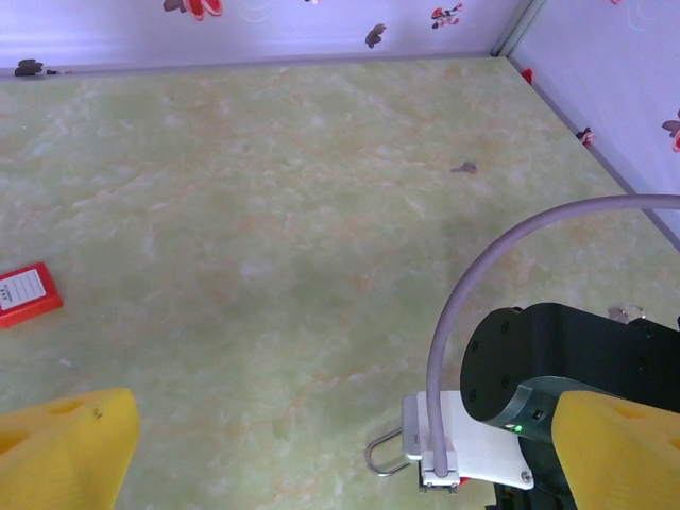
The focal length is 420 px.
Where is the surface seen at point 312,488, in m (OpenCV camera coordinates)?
(-0.022, 0.189, 0.335)

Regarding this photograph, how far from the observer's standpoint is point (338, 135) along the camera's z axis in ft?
1.849

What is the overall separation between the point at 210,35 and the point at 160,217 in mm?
288

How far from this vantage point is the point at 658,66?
25.18 inches

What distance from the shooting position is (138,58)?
0.540m

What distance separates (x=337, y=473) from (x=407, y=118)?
1.599 ft

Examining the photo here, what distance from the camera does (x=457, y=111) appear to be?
2.197 ft

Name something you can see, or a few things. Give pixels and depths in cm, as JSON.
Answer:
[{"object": "shackle", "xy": [385, 456], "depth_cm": 36.3}]

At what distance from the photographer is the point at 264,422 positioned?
1.152 feet

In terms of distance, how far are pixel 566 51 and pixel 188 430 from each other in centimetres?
84.5

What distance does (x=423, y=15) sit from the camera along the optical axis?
27.23 inches

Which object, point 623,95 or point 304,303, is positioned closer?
point 304,303

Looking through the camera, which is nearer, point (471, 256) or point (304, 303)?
point (304, 303)

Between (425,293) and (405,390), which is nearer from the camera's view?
(405,390)

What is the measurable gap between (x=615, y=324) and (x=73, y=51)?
61.2cm

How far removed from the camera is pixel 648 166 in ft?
2.238

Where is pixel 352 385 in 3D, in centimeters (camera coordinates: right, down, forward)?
(1.1, 12.1, 38.9)

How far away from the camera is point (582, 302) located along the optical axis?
523mm
